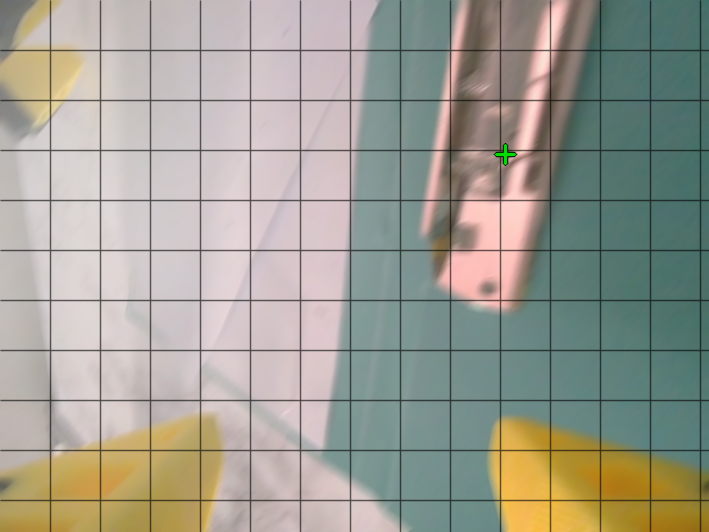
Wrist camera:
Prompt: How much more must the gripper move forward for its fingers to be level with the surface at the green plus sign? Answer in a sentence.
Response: Only counting the approach direction, the surface at the green plus sign is forward of the fingertip plane by 2.5 inches.

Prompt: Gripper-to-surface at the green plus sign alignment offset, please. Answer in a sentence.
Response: To aim the arm at the surface at the green plus sign, jog it 1.7 inches right and 1.9 inches up.

